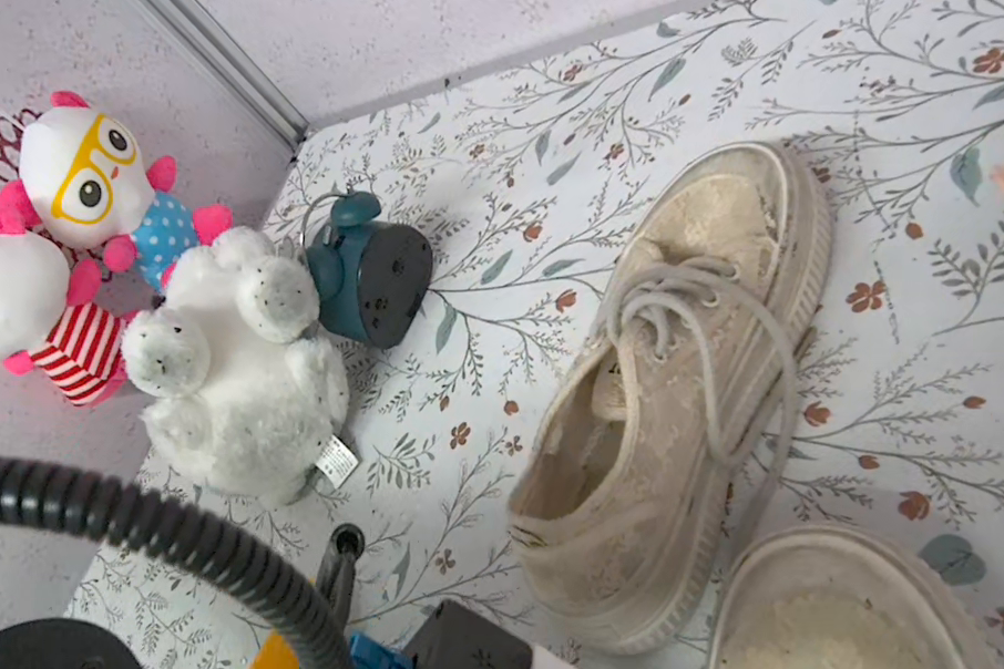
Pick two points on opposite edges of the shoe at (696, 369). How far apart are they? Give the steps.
Physical span ≈ 23.6 cm
Edges: (573, 637), (794, 159)
Span in the image = √((794 − 573)² + (637 − 159)²) = 527 px
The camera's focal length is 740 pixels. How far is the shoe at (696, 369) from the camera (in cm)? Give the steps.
Depth = focal length × physical span / span in the image = 740 × 23.6 / 527 = 33.1 cm
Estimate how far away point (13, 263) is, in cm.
64.1
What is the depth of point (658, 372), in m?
0.314
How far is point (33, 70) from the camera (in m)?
0.730
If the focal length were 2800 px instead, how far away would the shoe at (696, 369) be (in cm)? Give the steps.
Depth = focal length × physical span / span in the image = 2800 × 23.6 / 527 = 125.4 cm
